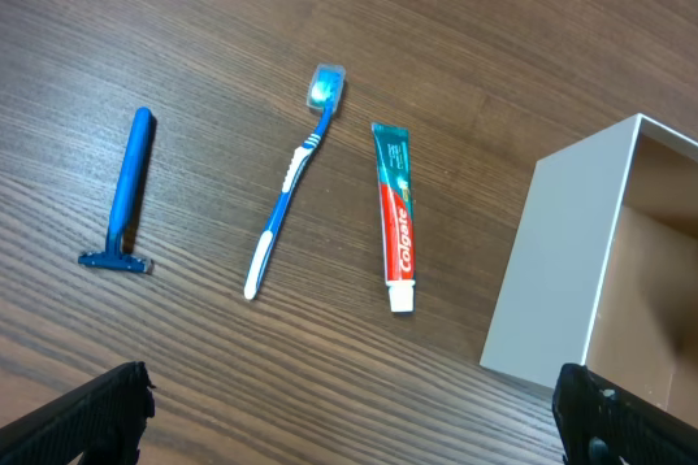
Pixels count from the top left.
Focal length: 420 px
whats the distance to the blue toothbrush at (329, 77) from the gripper fingers
Tell me briefly.
Roughly 10.7 inches.
Measure how far the teal-and-red toothpaste tube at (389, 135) is from the gripper's fingertips. Tell me briefly.
My estimate: 10.2 inches.
Want to know: the blue razor at (115, 260) or the box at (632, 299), nearer the gripper tips? Answer in a sentence.
It would be the blue razor.
